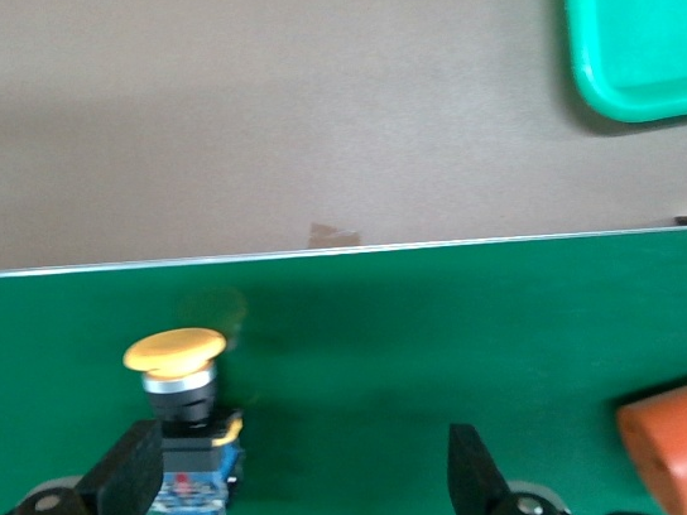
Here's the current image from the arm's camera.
**To stop the orange cylinder at (682,433) from being pushed sideways into the yellow cap at (174,354), which side of the orange cylinder at (682,433) should a stopper go on, left or right, as the camera sees it?**
left

**If the arm must grab whichever item is horizontally nearer the left edge of the image, which does it take, the yellow cap at (174,354) or the orange cylinder at (682,433)?**
the yellow cap

**If the image is revealed gradually from the bottom up, which of the orange cylinder at (682,433) or the yellow cap at (174,354) appears first?**
the orange cylinder

